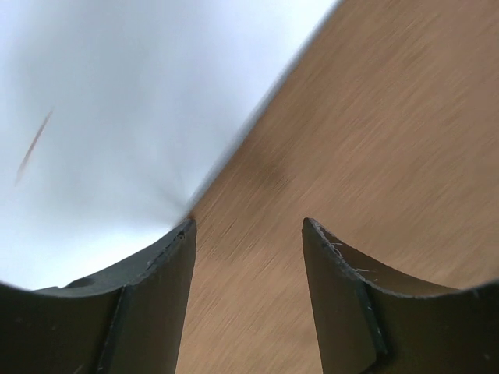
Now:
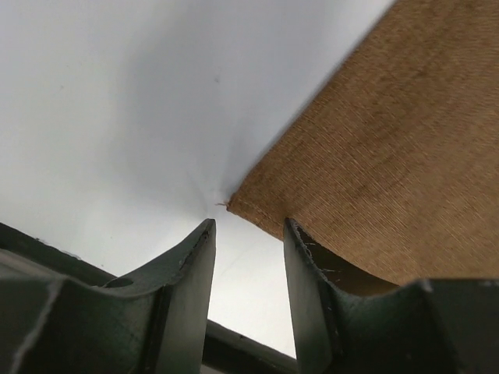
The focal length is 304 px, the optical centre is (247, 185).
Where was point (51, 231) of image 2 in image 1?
out of view
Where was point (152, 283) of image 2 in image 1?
on the gripper
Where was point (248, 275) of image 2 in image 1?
out of view
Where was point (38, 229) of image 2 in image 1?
out of view
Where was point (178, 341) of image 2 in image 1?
on the gripper
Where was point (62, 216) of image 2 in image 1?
out of view
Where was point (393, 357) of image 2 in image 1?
on the gripper
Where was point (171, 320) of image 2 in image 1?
on the gripper
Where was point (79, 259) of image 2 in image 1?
out of view
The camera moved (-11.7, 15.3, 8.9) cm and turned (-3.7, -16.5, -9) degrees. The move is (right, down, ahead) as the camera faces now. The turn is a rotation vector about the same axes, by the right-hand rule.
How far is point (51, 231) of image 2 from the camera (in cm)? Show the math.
Match in image 1: out of view, so can't triangulate
Estimated depth: about 15.7 cm
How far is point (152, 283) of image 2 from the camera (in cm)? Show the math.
Match in image 1: it moves with the camera, so can't triangulate
Estimated depth: about 7.4 cm
